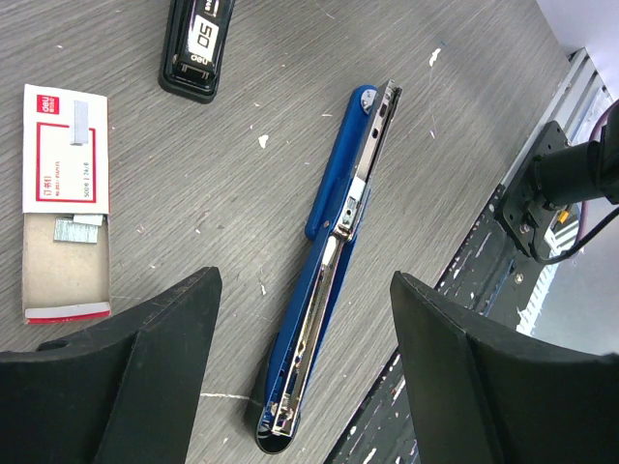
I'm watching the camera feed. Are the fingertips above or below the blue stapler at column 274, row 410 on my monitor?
Above
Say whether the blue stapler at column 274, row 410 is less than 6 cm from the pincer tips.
No
